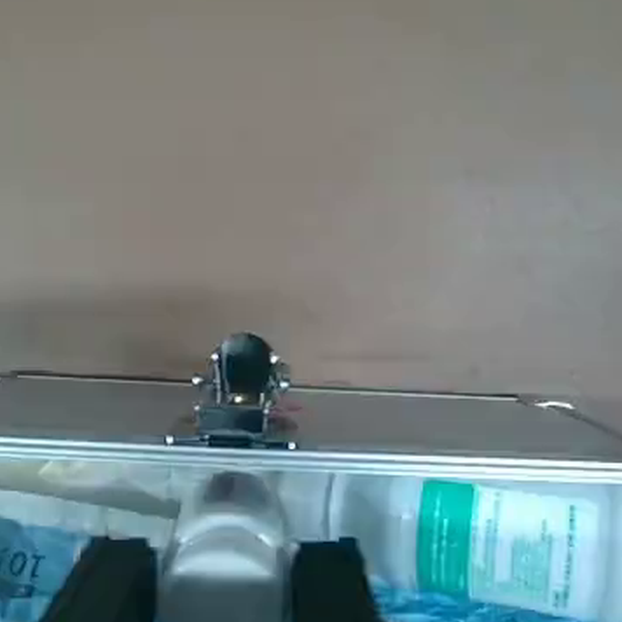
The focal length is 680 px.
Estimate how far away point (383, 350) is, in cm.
28.3
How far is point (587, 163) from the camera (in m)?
0.271
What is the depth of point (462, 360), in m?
0.281
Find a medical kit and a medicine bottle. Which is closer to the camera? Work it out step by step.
Medical kit: at (247, 453), depth ~ 17.0 cm
Medicine bottle: at (222, 584), depth ~ 12.6 cm
Compare the depths: 12.6 < 17.0
Answer: medicine bottle
